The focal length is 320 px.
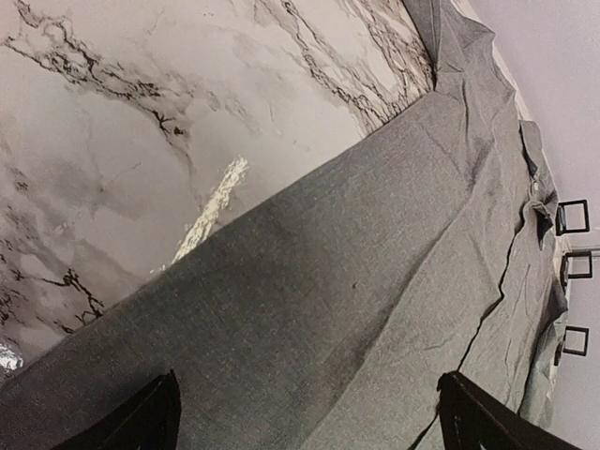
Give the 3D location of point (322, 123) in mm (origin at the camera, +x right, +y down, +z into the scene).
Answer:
(8, -54, 152)

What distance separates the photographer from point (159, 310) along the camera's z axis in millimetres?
100

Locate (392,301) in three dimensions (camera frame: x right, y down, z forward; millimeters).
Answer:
(48, 39, 168)

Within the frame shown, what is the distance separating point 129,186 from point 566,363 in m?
0.967

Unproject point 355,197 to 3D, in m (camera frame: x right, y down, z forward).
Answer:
(0.025, -0.017, 0.158)

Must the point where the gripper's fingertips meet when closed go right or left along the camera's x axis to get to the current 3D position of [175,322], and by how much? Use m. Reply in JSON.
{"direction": "left", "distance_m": 0.047}

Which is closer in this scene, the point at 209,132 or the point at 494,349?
the point at 209,132

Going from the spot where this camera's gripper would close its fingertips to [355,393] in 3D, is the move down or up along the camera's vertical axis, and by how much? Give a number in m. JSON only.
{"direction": "down", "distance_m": 0.031}

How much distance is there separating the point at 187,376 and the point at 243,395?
2.5 centimetres

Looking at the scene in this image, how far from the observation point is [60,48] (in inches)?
3.16

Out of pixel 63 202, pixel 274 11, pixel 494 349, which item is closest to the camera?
pixel 63 202

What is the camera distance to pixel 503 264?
27.5cm

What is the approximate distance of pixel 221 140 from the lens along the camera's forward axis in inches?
4.71

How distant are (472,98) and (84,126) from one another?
33.0 centimetres

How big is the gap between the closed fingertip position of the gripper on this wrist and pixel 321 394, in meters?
0.049

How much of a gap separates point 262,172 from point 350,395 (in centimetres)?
11.7

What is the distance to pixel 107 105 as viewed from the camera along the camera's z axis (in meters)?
0.093

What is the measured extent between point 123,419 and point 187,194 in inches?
3.09

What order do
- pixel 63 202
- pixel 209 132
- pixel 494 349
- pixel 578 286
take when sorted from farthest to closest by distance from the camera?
pixel 578 286 → pixel 494 349 → pixel 209 132 → pixel 63 202

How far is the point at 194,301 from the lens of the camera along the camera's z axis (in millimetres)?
107

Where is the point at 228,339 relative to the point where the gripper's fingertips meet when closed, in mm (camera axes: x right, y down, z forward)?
(-31, -12, 20)

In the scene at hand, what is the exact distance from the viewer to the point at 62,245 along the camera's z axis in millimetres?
82

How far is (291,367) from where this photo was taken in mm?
128

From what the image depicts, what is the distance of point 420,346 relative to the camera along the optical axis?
182 mm

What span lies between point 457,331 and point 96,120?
9.97 inches

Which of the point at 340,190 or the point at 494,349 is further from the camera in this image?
the point at 494,349
